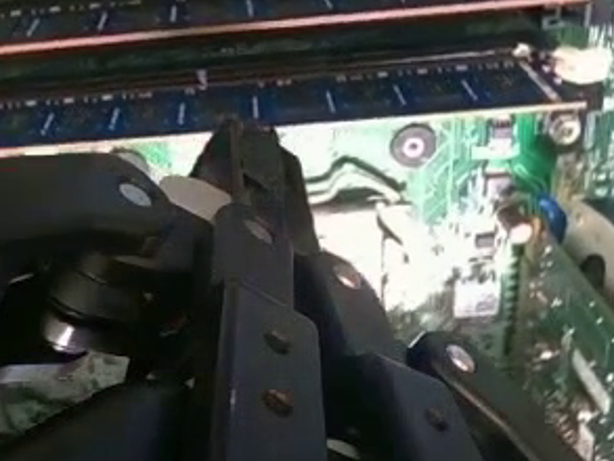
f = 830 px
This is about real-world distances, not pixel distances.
What's the distance between the spot at pixel (63,63) and the spot at pixel (292,394)?
Answer:
12.9 cm.
What's the distance between the spot at pixel (252,325) and the spot at pixel (527,302)?
Answer:
15.7 cm.
What's the distance between the spot at pixel (317,141) and the spot at pixel (258,95)?
Answer:
3.4 cm.
How far does the camera sit from the spot at pixel (292,394)?
Answer:
8.5 cm.
